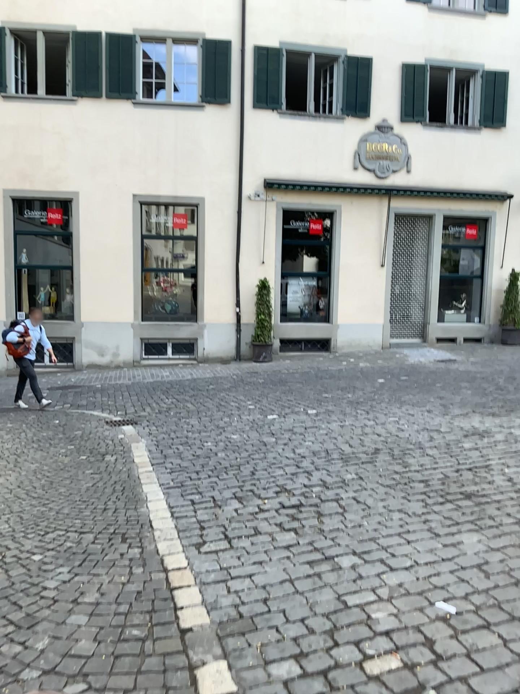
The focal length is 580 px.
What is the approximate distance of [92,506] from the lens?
13.6 feet

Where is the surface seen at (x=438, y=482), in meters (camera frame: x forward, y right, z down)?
(4.42, 1.36, 1.05)

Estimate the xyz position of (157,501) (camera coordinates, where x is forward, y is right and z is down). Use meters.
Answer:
(4.26, -0.77, 1.15)

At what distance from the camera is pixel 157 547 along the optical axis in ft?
11.2

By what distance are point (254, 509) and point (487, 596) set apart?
5.66ft

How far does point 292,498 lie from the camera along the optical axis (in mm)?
4195

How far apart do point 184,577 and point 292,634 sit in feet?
2.54

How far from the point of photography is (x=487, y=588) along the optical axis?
276 cm

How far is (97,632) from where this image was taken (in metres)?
2.50

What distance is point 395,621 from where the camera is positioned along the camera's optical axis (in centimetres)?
253

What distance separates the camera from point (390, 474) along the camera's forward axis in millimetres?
4672

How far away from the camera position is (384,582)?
2.86 m

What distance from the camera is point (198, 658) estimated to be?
2.30 metres

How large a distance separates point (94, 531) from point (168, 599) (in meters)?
1.10

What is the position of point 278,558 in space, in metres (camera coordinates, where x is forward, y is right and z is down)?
(3.21, 0.10, 1.19)
